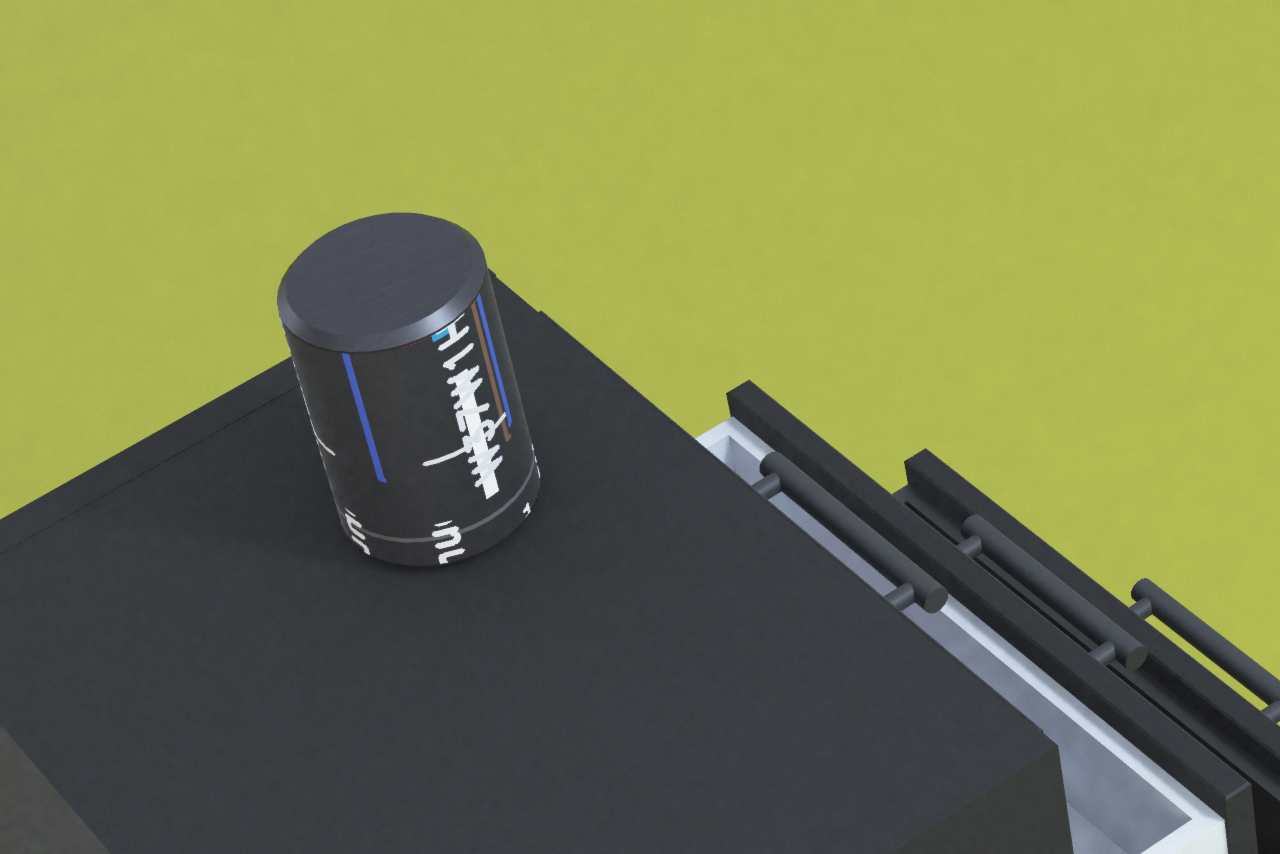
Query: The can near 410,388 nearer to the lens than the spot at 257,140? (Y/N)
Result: Y
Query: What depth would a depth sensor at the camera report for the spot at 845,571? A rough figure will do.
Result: roughly 5 ft
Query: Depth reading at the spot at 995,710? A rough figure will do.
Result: roughly 4 ft
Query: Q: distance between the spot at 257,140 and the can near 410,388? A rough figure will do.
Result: roughly 4 ft
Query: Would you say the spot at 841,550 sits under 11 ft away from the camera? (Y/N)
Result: Y
